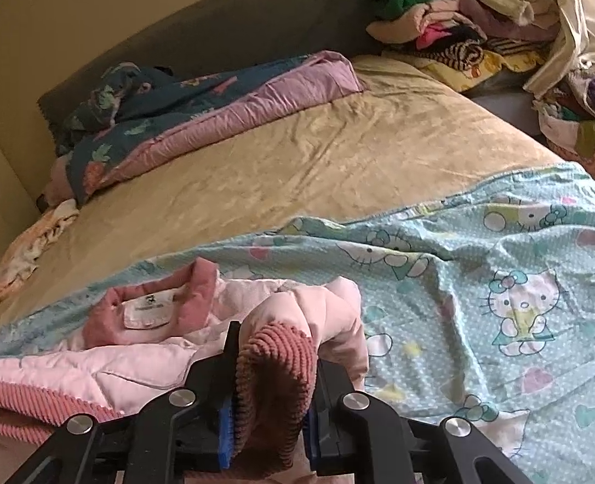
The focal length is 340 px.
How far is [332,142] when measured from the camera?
2.514 feet

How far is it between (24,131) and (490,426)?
2.984 meters

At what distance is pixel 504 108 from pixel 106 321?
154.2cm

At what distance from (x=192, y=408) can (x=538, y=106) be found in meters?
1.555

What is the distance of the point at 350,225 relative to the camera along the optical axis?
0.472 meters

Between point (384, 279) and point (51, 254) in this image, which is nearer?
point (384, 279)

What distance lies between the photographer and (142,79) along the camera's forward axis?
1.283 metres

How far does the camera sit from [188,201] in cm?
78.8

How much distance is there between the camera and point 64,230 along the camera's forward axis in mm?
1049

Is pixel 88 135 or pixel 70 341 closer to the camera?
pixel 70 341

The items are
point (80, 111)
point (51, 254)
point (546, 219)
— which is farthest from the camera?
point (80, 111)

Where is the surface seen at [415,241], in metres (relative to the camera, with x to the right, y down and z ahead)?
(0.149, -0.002, 0.408)

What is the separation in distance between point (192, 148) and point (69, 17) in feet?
5.455

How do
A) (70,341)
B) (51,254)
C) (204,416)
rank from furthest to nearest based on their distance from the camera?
(51,254) > (70,341) > (204,416)

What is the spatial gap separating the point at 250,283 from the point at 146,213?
551 millimetres

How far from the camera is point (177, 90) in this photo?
124.5 centimetres

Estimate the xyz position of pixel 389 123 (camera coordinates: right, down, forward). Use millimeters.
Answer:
(228, -289, 765)

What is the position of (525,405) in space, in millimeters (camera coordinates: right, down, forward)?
(200, 137, 215)

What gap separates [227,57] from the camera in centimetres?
159.3

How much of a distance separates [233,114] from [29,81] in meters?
1.951

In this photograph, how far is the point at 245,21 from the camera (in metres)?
1.519

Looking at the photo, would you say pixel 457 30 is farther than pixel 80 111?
No

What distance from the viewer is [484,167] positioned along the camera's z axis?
51.1cm
